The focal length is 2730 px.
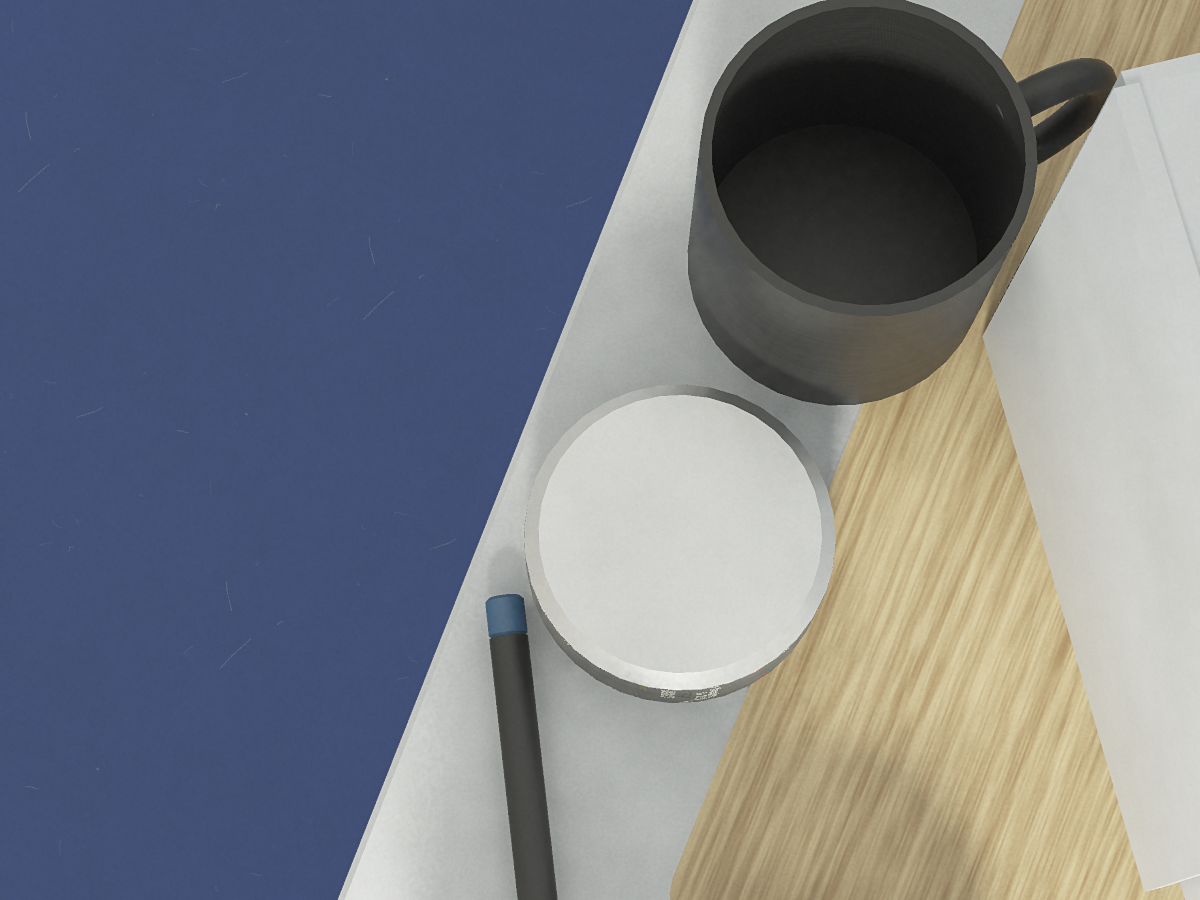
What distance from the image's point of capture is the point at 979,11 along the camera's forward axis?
811mm

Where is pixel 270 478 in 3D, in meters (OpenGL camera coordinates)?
(-0.209, -0.018, -1.725)

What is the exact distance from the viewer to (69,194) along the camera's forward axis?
1.77 metres

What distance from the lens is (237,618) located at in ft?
5.59

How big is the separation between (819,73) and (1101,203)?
0.495 feet

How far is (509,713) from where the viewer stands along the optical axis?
0.75 meters

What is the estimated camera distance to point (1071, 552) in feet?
2.43

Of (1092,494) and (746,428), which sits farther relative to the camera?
(746,428)

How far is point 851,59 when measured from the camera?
747mm

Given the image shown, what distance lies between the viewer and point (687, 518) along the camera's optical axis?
741mm

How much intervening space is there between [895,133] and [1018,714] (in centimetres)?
17.2

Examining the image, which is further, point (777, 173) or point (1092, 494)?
point (777, 173)

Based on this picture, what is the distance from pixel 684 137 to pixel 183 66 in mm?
1040

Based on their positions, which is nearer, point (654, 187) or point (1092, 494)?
point (1092, 494)

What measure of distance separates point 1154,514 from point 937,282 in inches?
6.37

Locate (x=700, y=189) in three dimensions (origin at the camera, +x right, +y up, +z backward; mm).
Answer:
(26, 68, -710)

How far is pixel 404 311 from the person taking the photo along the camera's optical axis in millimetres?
1750
